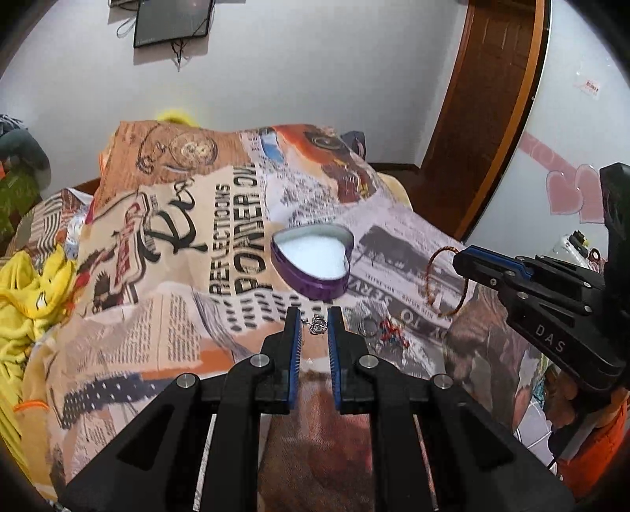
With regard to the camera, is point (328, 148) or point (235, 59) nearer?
point (328, 148)

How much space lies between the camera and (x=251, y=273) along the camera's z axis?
0.271 m

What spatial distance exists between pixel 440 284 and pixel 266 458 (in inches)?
10.90

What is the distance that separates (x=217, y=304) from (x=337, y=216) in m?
0.233

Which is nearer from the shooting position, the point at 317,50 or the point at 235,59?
the point at 235,59

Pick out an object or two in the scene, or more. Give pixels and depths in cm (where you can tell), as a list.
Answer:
- small silver charm (317, 325)
- bed (165, 307): 17.8 cm
- leftover jewelry (384, 329): 23.5 cm

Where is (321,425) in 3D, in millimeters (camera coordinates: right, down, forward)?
(4, 126, 146)

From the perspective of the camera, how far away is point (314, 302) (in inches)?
10.15

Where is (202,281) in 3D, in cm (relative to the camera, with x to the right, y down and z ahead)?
(-12.0, 3.0, 23.5)

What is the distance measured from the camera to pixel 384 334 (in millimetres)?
230

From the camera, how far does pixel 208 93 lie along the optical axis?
101.5 centimetres

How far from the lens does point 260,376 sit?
0.237 ft

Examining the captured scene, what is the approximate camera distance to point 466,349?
0.212 metres

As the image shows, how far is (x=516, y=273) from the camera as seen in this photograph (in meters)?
0.119

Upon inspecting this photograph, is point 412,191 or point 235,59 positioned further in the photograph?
point 412,191

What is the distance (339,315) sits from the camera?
0.374 ft

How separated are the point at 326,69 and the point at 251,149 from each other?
1009 millimetres

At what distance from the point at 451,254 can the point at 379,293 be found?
0.572 feet
